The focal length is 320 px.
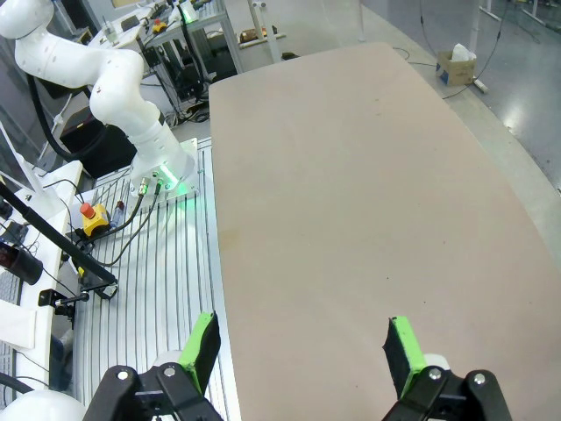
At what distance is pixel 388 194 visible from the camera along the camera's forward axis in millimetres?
572

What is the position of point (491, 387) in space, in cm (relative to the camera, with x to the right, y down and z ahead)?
(6.4, 5.0, 7.0)

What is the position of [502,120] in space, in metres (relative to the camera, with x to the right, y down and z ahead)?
(1.577, -0.716, 1.755)

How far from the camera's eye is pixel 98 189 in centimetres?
98.2

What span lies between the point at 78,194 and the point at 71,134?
1322 millimetres

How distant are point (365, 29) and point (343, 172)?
2997mm

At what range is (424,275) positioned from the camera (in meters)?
0.472

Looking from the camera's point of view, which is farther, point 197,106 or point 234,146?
point 197,106

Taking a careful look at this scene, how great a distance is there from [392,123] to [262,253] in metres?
0.423

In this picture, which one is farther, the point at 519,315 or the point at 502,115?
the point at 502,115

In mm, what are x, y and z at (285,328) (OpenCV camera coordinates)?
(7, 170, 478)

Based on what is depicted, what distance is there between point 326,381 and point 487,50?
329.4 centimetres

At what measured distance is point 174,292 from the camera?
716 millimetres

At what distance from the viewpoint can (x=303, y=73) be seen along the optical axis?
0.859m

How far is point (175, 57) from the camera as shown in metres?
2.220

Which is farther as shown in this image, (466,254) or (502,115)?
(502,115)

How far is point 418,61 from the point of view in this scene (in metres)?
2.293

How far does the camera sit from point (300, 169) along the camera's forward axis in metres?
0.651

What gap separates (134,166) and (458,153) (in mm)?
866

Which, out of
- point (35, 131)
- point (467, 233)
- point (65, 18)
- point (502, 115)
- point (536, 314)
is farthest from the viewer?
point (35, 131)

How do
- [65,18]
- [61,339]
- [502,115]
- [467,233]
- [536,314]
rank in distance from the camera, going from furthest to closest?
[65,18] → [502,115] → [61,339] → [467,233] → [536,314]

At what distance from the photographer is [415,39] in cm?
252.0

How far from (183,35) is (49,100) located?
293.4 centimetres
